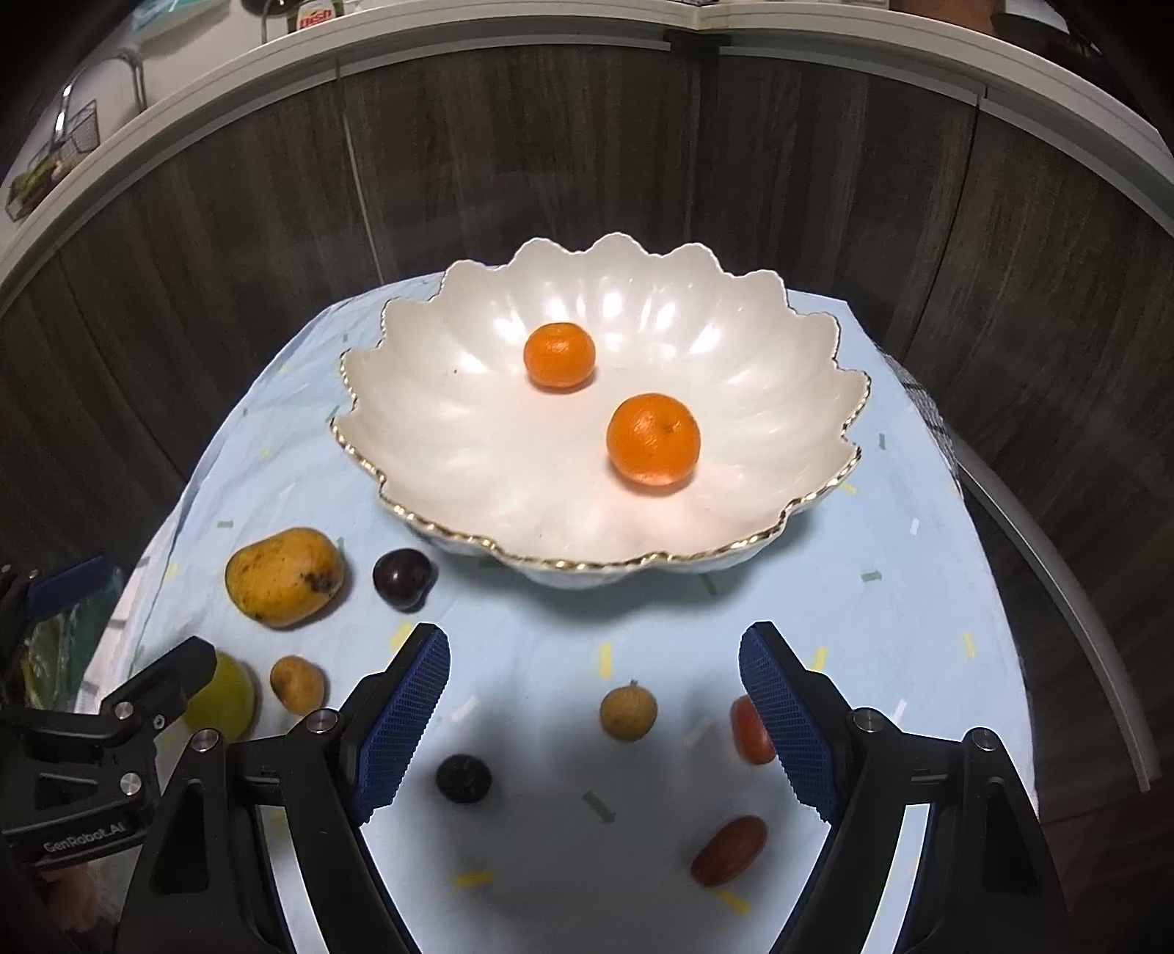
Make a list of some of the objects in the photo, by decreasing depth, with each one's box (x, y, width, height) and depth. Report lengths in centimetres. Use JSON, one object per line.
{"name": "white scalloped bowl", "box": [332, 234, 537, 355], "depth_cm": 26.0}
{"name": "dark blueberry", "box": [373, 548, 64, 64], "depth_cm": 18.9}
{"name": "yellow mango", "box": [225, 528, 121, 101], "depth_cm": 17.1}
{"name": "small brown longan", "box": [599, 680, 58, 62], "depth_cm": 15.3}
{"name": "small brown longan", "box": [269, 655, 57, 61], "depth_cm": 15.2}
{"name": "dark blueberry", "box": [435, 754, 57, 50], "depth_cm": 14.2}

